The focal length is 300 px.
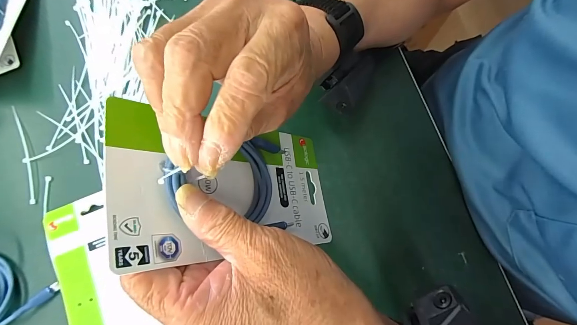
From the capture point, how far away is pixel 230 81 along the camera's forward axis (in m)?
0.130

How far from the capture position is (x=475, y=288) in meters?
0.276

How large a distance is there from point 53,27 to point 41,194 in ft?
0.647

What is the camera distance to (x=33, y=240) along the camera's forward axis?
306 millimetres

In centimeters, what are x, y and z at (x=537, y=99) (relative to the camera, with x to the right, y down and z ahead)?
(17.0, -4.3, 20.3)

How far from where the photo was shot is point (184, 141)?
139 mm

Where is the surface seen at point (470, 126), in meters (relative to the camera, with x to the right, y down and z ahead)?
(0.176, -0.035, 0.288)

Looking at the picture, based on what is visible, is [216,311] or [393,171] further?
[393,171]

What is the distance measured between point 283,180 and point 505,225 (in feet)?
0.650

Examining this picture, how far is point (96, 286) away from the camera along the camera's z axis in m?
0.287

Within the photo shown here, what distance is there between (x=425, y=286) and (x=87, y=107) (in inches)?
15.46

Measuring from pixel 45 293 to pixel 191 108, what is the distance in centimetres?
28.3

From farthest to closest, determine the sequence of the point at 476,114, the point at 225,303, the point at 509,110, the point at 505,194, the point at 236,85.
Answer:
1. the point at 476,114
2. the point at 505,194
3. the point at 509,110
4. the point at 225,303
5. the point at 236,85

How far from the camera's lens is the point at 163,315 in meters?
0.145

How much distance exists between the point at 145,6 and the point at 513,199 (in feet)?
1.397

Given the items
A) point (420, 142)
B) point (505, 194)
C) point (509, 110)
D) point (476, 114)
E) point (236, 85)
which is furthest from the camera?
point (420, 142)

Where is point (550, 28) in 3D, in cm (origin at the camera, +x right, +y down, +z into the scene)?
(17.3, -8.8, 19.7)

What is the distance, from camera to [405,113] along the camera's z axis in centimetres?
32.0

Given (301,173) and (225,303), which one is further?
(301,173)

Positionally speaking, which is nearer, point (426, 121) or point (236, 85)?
point (236, 85)

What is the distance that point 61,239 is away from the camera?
292mm

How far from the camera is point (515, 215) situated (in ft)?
0.818

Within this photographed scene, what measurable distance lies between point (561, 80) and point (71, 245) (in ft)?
1.372
